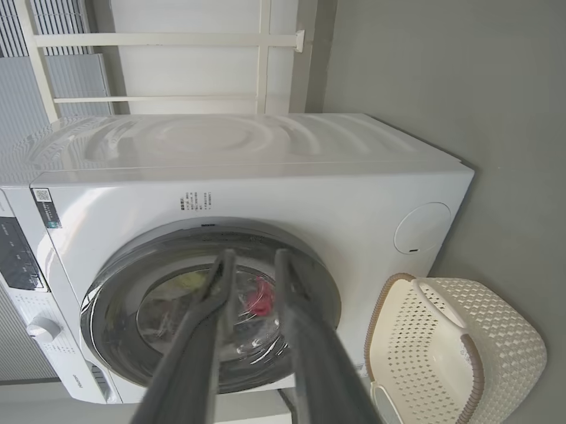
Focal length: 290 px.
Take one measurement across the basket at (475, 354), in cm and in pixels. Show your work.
Physical size ≈ 28.6 cm
Edge pixels: (365, 346), (546, 360)
Size in the image = sqrt((546 - 365)^2 + (360 - 346)^2) = 182 px
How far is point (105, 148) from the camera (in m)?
0.483
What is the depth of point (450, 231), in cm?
51.6
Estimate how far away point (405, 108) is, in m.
0.620
